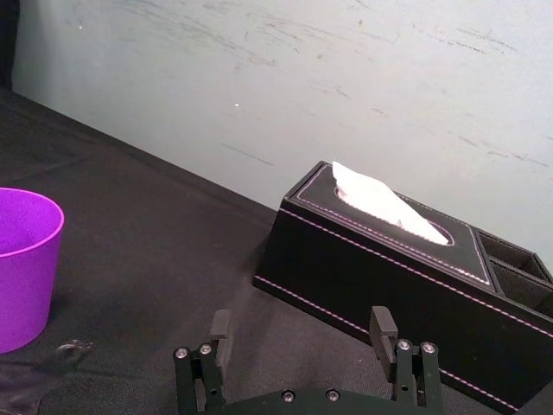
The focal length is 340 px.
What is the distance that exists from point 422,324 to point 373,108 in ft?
1.411

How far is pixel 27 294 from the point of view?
0.593 ft

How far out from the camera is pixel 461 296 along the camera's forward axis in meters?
0.247

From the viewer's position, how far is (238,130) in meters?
0.701

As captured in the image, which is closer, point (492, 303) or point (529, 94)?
point (492, 303)

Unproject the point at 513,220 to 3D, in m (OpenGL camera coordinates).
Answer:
(0.410, -0.012, -0.591)

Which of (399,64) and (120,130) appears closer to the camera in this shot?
(399,64)

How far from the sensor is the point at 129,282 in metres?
0.271

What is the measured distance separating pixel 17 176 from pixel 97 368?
0.801 ft

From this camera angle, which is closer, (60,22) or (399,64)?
(399,64)

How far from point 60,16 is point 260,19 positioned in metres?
0.478

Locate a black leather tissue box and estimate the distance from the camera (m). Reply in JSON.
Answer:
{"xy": [390, 268], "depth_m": 0.259}

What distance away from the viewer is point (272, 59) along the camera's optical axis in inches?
24.61

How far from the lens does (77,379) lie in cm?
19.8

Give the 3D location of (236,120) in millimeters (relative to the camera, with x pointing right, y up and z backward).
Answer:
(-89, 189, -695)

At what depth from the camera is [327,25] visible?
57.4 cm

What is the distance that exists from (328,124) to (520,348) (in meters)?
0.477

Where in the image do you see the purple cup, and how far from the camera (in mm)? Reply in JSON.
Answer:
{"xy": [25, 266], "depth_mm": 169}

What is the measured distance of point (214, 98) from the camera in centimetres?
69.2
